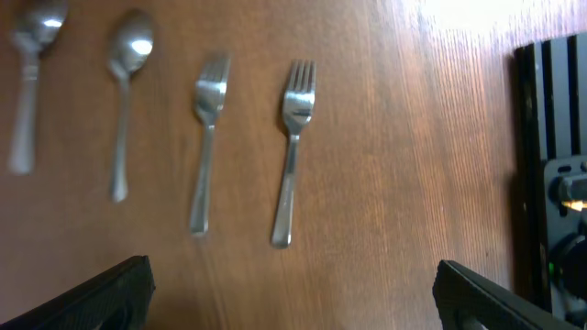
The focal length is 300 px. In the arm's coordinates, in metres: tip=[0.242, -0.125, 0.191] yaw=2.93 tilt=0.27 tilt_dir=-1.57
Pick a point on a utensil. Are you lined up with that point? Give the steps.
Utensil: at (298, 99)
Going straight down, the gripper lands at: (304, 166)
Offset right in the image ≈ -0.006 m
Offset up in the image ≈ 0.064 m
Image right, in the arm's axes = (cos(yaw), sin(yaw)) = (cos(2.93), sin(2.93)) = (-0.978, 0.210)
Image up, in the arm's axes = (-sin(yaw), cos(yaw)) = (-0.210, -0.978)
Move = offset right · image right + offset up · image up = -0.006 · (-0.978, 0.210) + 0.064 · (-0.210, -0.978) = (-0.008, -0.064) m
Goal = tip + move = (0.242, -0.125) + (-0.008, -0.064) = (0.234, -0.189) m
Length of the move = √((-0.008)² + (-0.064)²) = 0.064 m
Lined up (within 0.02 m)? 0.064 ≥ 0.02, so no
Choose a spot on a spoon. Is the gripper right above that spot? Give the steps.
Spoon: at (39, 22)
Going straight down, the gripper lands at: (304, 166)
Offset right in the image ≈ -0.252 m
Offset up in the image ≈ 0.136 m
Image right, in the arm's axes = (cos(yaw), sin(yaw)) = (cos(2.93), sin(2.93)) = (-0.978, 0.210)
Image up, in the arm's axes = (-sin(yaw), cos(yaw)) = (-0.210, -0.978)
Move = offset right · image right + offset up · image up = -0.252 · (-0.978, 0.210) + 0.136 · (-0.210, -0.978) = (0.218, -0.186) m
Goal = tip + move = (0.242, -0.125) + (0.218, -0.186) = (0.460, -0.311) m
Length of the move = √(0.218² + (-0.186)²) = 0.287 m
Lined up (within 0.02 m)? 0.287 ≥ 0.02, so no
